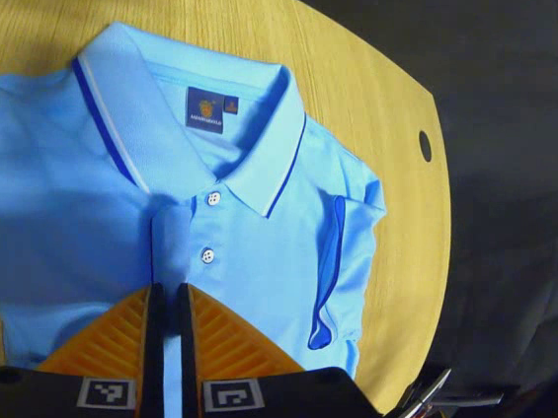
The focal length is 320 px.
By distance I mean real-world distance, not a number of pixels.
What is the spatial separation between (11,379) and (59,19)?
22.0 centimetres

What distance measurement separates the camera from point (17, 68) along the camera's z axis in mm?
114

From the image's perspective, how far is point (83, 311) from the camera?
126 mm

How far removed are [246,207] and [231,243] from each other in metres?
0.029

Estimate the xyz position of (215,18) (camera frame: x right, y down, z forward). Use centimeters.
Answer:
(-4.1, -18.0, 21.6)

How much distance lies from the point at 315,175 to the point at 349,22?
272mm

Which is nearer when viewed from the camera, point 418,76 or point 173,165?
point 173,165

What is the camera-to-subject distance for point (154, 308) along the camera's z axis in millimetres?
123

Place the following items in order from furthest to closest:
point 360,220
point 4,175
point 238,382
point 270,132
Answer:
1. point 360,220
2. point 270,132
3. point 4,175
4. point 238,382

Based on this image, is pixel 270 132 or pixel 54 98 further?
pixel 270 132

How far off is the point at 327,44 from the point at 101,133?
0.958 ft

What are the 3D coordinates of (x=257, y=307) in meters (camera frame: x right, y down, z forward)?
(-0.011, 0.076, 0.207)

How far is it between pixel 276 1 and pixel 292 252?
28.7 cm

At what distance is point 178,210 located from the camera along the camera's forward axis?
16.1 centimetres

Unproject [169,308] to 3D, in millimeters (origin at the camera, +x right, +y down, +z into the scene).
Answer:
(-51, 58, 145)

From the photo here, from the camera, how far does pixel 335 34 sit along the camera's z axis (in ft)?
1.116

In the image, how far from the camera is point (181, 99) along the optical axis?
187 mm

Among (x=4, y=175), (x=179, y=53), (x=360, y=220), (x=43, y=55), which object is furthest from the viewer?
(x=360, y=220)

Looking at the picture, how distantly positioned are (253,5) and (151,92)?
0.588 ft

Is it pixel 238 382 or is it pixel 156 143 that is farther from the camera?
pixel 156 143

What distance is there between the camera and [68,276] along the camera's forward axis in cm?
12.5

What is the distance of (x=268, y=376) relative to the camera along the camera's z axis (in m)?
0.080

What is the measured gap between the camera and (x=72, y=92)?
0.439ft
